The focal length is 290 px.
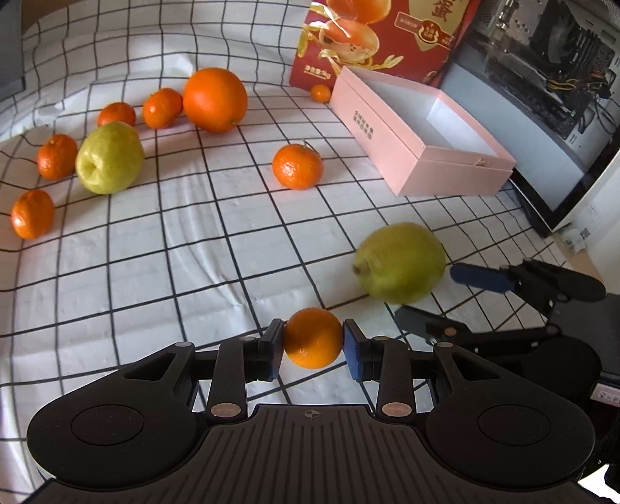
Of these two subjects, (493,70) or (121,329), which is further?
(493,70)

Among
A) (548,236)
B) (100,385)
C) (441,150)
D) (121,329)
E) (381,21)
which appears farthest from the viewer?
(548,236)

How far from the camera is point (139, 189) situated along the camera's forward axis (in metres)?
0.221

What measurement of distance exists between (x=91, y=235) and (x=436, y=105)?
20.52 inches

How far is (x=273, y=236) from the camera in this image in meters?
0.225

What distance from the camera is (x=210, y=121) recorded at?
0.839 ft

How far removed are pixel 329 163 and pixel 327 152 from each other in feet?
0.070

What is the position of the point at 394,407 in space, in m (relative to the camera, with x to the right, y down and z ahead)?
(0.021, 0.037, 0.062)

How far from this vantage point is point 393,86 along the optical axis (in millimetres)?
379

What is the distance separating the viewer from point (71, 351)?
0.133 metres

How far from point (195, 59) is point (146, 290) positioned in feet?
1.006

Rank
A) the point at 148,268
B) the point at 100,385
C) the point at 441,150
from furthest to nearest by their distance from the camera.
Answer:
the point at 441,150 > the point at 148,268 > the point at 100,385

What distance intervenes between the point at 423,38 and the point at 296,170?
32.5cm

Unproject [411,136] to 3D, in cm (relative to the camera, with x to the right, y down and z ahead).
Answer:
(9.8, -11.4, 25.1)

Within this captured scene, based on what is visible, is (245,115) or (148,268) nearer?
(148,268)

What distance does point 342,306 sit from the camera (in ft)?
0.665

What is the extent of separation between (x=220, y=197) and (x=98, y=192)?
0.109 meters

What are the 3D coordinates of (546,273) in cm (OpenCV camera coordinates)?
(18.5, 1.4, 17.1)

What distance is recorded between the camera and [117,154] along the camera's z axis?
0.587 ft

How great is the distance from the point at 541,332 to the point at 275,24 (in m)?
0.498

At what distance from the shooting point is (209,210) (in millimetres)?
225

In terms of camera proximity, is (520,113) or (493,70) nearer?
(520,113)

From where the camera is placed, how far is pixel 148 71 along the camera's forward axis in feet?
0.887
